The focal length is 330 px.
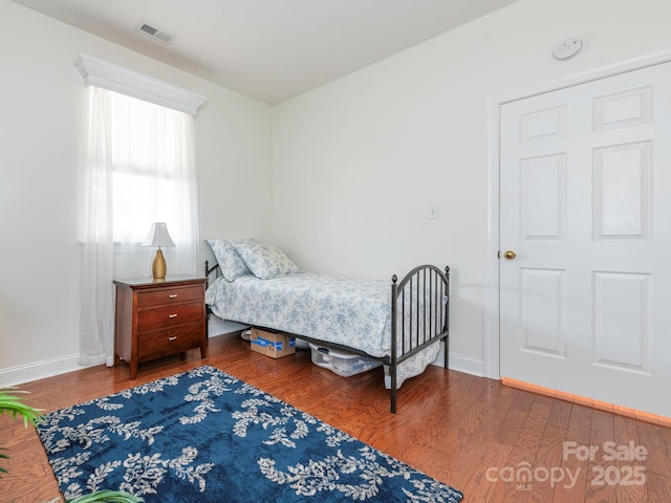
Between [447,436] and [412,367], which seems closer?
[447,436]

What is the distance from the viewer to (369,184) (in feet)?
10.3

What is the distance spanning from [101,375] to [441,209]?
2.87 m

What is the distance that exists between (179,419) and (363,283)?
1.58m

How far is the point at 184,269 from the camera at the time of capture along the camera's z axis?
3.17m

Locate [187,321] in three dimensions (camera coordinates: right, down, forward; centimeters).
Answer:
(-120, 57, 272)

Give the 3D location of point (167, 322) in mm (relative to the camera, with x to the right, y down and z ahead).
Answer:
(-1308, 550, 2604)

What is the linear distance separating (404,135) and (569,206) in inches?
54.3

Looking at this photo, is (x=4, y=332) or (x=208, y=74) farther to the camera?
(x=208, y=74)

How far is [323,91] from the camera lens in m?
3.54

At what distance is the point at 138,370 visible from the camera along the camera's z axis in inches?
101

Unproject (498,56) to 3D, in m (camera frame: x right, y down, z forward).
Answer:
(1.16, -1.39, 2.39)

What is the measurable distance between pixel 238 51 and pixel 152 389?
9.00 ft

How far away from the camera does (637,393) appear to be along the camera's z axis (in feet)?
6.31

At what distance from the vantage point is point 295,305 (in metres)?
2.54

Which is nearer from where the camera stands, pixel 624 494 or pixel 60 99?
pixel 624 494

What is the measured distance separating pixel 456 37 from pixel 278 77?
5.53ft

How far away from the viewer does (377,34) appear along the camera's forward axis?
8.69 ft

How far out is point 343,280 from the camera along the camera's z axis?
297 cm

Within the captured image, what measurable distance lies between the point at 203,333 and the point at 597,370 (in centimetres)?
282

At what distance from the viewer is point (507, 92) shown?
234 cm

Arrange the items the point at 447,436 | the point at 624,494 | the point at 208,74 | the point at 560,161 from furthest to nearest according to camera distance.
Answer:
the point at 208,74 → the point at 560,161 → the point at 447,436 → the point at 624,494

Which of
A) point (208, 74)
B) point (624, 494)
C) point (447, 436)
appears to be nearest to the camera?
point (624, 494)
